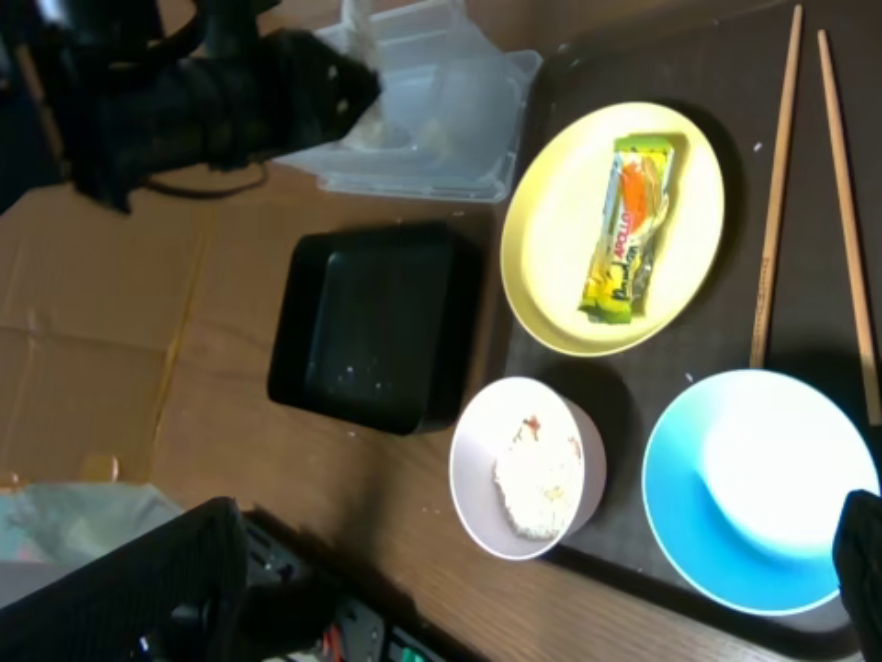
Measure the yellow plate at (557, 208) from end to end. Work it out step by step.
Physical span ≈ 18.5 cm
Opposite edges: (553, 349), (672, 110)
Apparent span = sqrt((672 - 553)^2 + (349 - 110)^2) = 267 px
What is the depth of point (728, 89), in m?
0.399
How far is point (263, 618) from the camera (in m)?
0.493
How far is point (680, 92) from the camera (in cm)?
42.2
